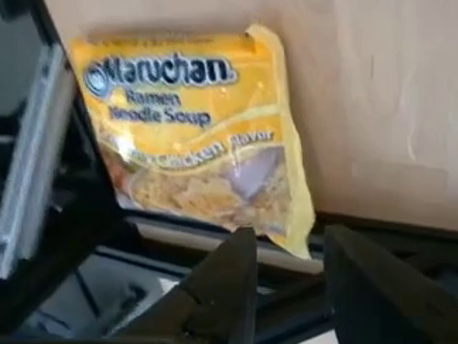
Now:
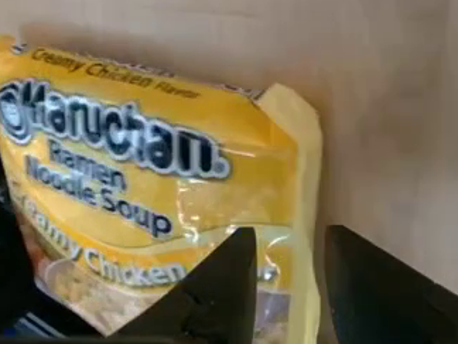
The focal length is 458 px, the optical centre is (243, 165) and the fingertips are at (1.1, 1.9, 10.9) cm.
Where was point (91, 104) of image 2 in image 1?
[151, 59]
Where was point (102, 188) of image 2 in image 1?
[165, 109]
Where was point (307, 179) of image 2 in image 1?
[280, 70]
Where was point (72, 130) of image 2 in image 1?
[140, 79]
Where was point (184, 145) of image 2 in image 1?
[210, 66]
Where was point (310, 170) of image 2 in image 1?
[280, 65]
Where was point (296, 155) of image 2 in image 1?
[271, 59]
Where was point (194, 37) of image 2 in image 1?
[203, 9]
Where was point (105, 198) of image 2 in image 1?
[167, 114]
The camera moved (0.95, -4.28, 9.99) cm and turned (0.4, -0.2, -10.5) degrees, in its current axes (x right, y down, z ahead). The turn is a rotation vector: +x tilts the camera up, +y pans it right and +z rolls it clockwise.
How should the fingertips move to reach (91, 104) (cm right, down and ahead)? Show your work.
In image 1: (151, 59)
Lens distortion: small
Corrected for the turn = (151, 59) rotated by (-0.4, 0.2, 10.5) degrees = (173, 48)
Disparity in x = 173 - 91 = 82 px
Pixels from centre = 173 - 243 = -70 px
Depth = (focal length · move right - pixels from centre · move ahead) / disparity = (458 · 0.95 - (-70) · 9.99) / 82 = (435.1 - (-699.3)) / 82 = 1134.4 / 82 = 13.8 cm
Right of the camera = (x - centre x) · depth / focal length = (91 - 243) · 13.8 / 458 = -4.6 cm
Down from the camera = (y - centre y) · depth / focal length = (104 - 165) · 13.8 / 458 = -1.8 cm
Offset = (right, down, depth) - fingertips = (-4.6, -1.8, 13.8) - (1.1, 1.9, 10.9) = (-5.7, -3.7, 2.9) cm
Would the fingertips close on that exact spot? no
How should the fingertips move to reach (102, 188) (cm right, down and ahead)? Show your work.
In image 1: (165, 109)
Lens distortion: small
Corrected for the turn = (165, 109) rotated by (-0.4, 0.2, 10.5) degrees = (178, 99)
Disparity in y = 99 - 188 = -89 px
Pixels from centre = 99 - 165 = -66 px
Depth = (focal length · move down - pixels from centre · move ahead) / disparity = (458 · (-4.28) - (-66) · 9.99) / (-89) = (-1960.24 - (-659.34)) / (-89) = -1300.9 / (-89) = 14.6 cm
Right of the camera = (x - centre x) · depth / focal length = (102 - 243) · 14.6 / 458 = -4.5 cm
Down from the camera = (y - centre y) · depth / focal length = (188 - 165) · 14.6 / 458 = 0.7 cm
Offset = (right, down, depth) - fingertips = (-4.5, 0.7, 14.6) - (1.1, 1.9, 10.9) = (-5.6, -1.2, 3.7) cm
Would the fingertips close on that exact spot? no
